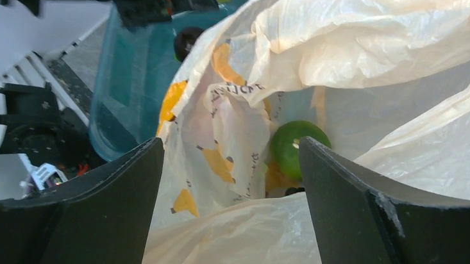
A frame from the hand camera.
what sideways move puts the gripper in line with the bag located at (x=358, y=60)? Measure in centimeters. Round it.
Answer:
From here, 9 centimeters right.
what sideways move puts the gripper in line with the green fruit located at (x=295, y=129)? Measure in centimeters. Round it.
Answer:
From here, 8 centimeters right.
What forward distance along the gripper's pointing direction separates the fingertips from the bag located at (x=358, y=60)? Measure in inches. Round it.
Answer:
I'd say 3 inches.
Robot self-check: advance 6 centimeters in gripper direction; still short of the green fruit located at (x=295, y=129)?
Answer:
yep
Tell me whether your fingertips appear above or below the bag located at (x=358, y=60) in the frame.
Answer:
In the frame, the fingertips are below the bag located at (x=358, y=60).
